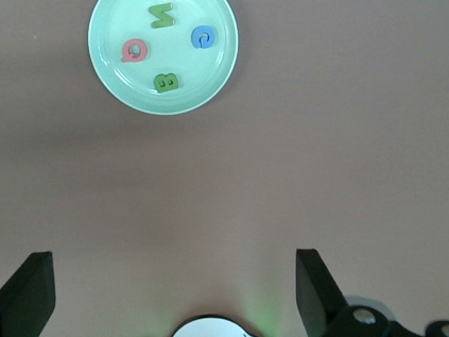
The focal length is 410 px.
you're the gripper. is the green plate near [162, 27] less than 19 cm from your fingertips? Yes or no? no
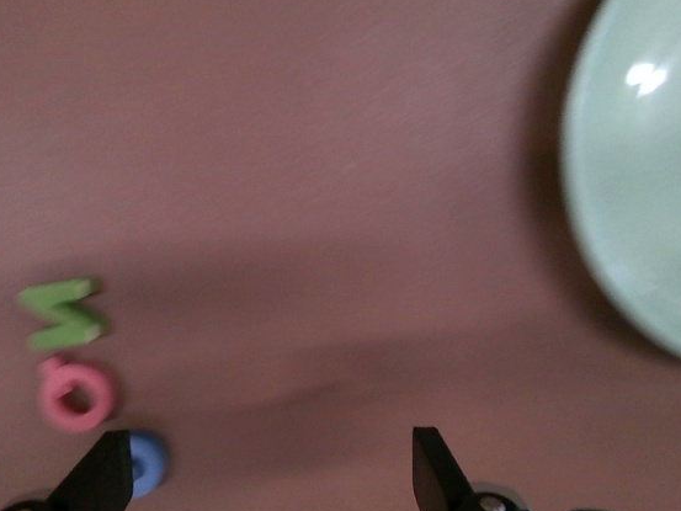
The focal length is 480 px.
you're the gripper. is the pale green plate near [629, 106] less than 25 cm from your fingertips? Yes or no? yes
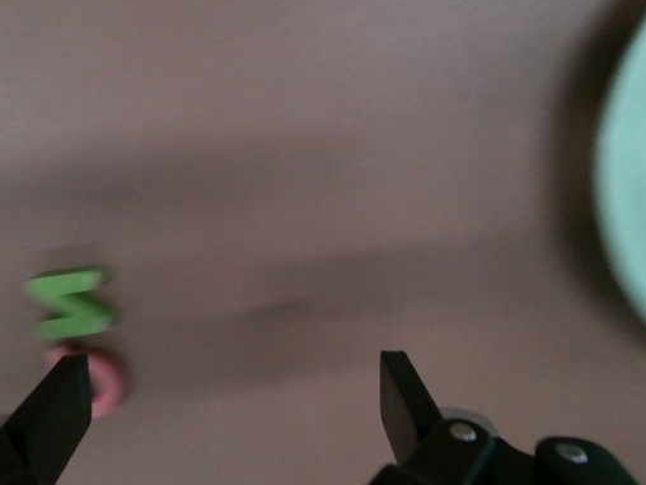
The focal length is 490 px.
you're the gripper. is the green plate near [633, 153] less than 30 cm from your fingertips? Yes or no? yes
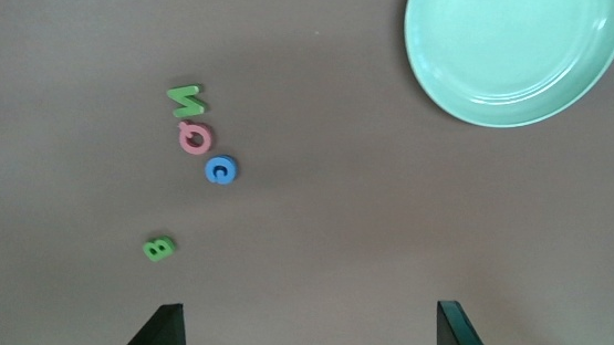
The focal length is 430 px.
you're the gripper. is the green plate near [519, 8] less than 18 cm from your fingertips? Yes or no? no
